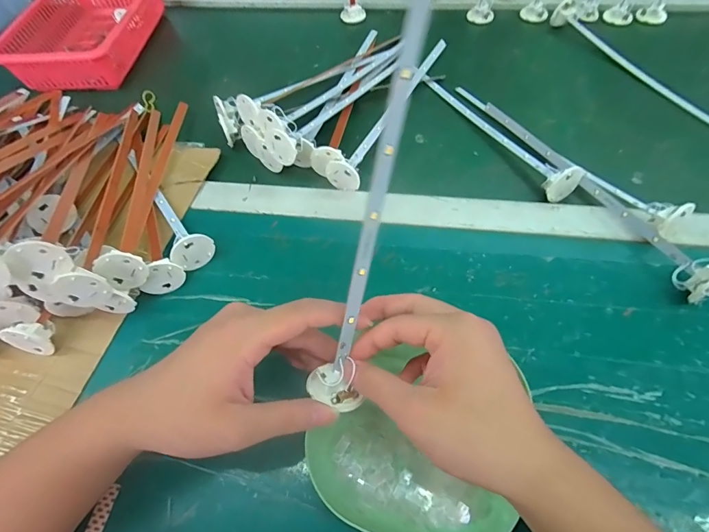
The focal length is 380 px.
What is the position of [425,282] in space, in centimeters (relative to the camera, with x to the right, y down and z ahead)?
(6.3, 1.4, 34.3)

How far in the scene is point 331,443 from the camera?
27.2 cm

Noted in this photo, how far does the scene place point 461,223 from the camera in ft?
1.224

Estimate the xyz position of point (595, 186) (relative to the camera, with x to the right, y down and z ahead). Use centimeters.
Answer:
(23.5, -7.7, 37.6)

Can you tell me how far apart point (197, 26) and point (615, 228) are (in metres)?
0.675

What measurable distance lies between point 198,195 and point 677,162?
0.516 m

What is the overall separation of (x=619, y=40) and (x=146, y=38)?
0.715 metres

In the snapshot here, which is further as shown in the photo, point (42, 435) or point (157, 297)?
point (157, 297)

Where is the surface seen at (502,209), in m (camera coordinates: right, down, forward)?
(0.146, -0.056, 0.380)

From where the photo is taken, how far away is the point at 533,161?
1.333ft

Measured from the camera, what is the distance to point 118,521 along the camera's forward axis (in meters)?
0.267

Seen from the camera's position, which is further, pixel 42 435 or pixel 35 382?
pixel 35 382

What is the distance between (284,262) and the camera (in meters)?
0.361

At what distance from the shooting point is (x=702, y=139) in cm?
42.8

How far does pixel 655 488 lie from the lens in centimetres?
25.3

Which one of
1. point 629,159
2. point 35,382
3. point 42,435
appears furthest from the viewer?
point 629,159

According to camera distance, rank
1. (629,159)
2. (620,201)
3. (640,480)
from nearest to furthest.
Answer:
(640,480), (620,201), (629,159)

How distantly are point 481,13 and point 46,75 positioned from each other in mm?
635

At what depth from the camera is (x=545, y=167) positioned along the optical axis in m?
0.392

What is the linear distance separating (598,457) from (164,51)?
743mm

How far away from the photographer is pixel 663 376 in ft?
0.946

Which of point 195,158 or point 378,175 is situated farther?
point 195,158

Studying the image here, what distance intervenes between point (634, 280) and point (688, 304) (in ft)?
0.134
